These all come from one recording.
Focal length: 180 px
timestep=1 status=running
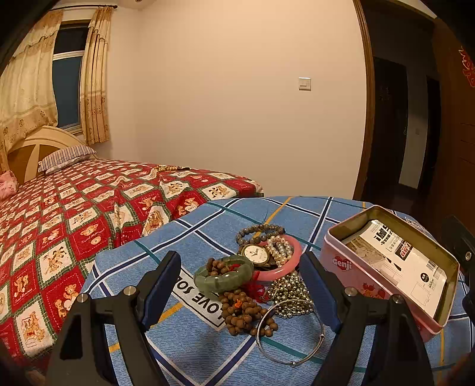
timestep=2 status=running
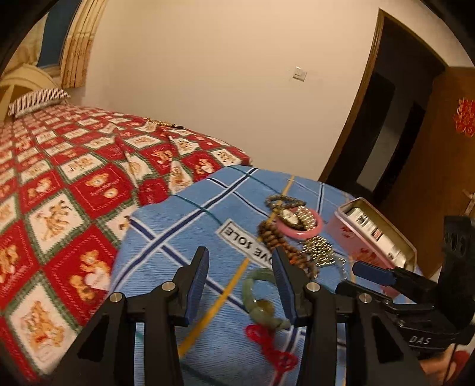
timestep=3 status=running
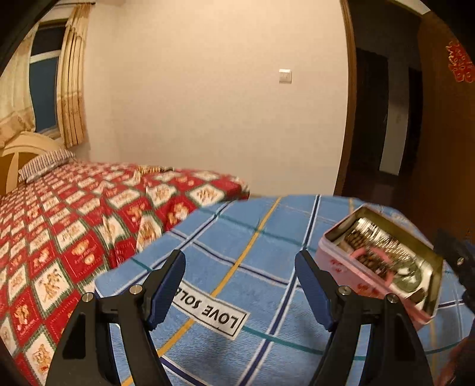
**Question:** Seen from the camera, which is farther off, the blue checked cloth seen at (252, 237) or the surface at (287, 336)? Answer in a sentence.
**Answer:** The blue checked cloth seen at (252, 237) lies farther out.

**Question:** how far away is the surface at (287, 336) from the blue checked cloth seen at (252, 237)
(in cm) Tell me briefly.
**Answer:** ~15.8 centimetres

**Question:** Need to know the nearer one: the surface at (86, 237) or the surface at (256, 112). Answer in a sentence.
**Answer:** The surface at (86, 237) is the nearer one.

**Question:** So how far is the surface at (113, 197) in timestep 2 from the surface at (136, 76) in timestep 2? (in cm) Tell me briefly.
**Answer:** Around 183.7 centimetres.

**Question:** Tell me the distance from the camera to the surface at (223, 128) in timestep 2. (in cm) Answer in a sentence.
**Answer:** The camera is 136.2 centimetres from the surface at (223, 128) in timestep 2.

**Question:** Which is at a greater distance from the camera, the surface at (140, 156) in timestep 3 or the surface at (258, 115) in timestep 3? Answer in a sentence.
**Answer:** The surface at (140, 156) in timestep 3 is the more distant one.

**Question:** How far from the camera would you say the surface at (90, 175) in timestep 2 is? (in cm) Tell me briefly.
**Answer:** Roughly 21.7 centimetres.

